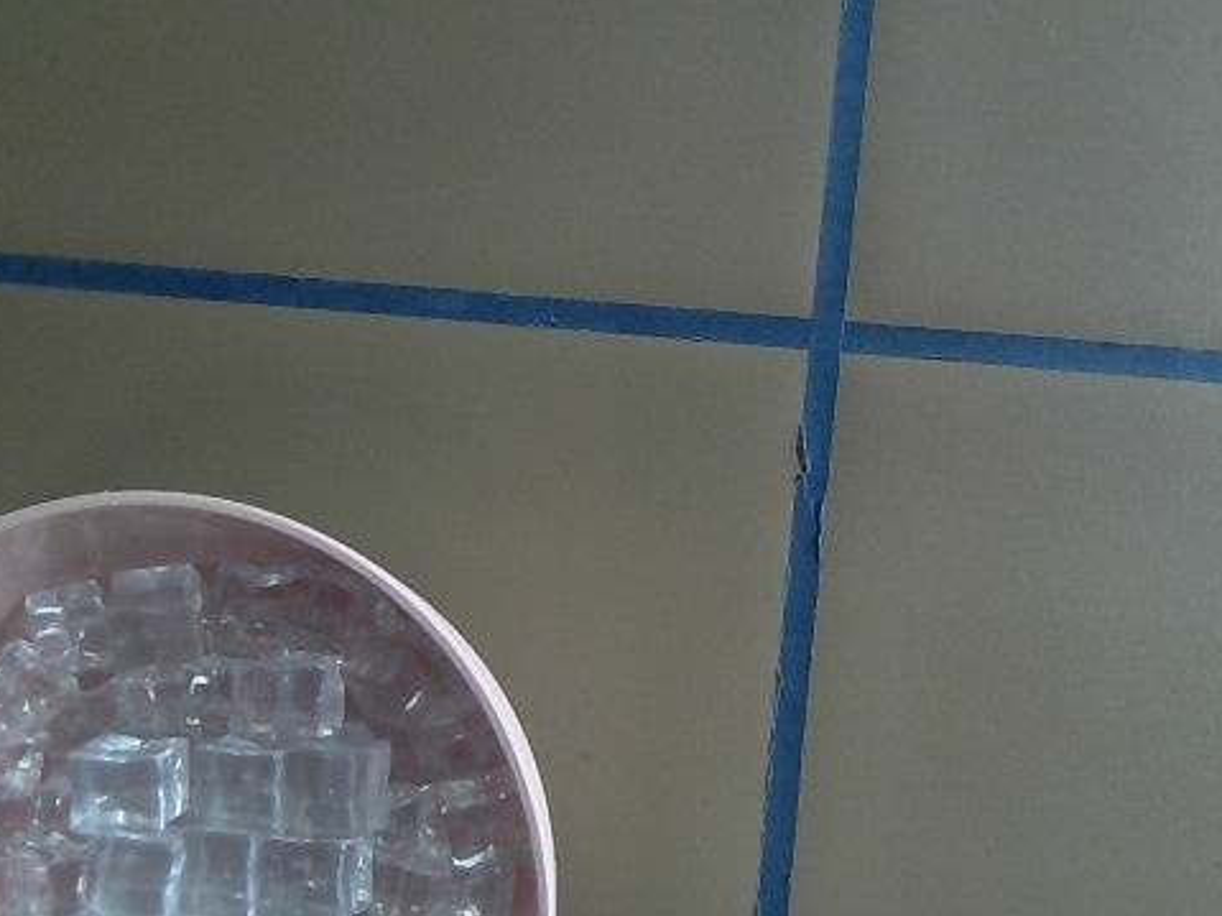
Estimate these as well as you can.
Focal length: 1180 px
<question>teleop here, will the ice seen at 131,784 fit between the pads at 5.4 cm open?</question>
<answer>Yes.</answer>
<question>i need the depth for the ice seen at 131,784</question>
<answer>31.7 cm.</answer>
